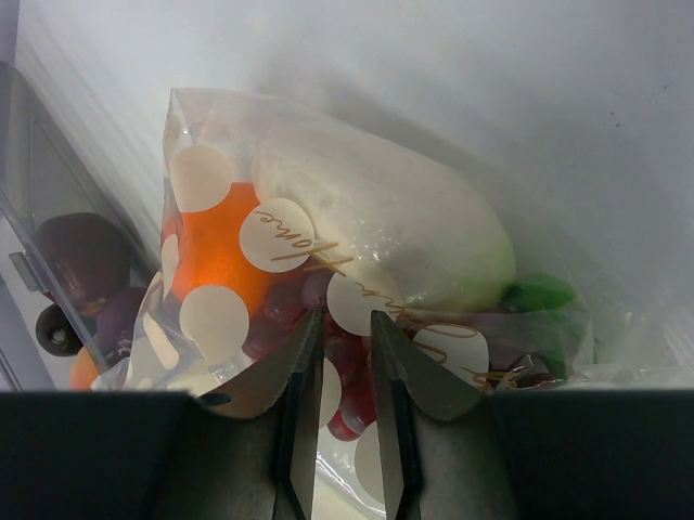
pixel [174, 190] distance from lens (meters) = 0.167
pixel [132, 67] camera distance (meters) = 0.314
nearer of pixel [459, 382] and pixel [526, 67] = pixel [459, 382]
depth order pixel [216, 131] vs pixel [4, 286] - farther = pixel [4, 286]
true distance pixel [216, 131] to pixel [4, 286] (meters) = 0.878
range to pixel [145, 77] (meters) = 0.306
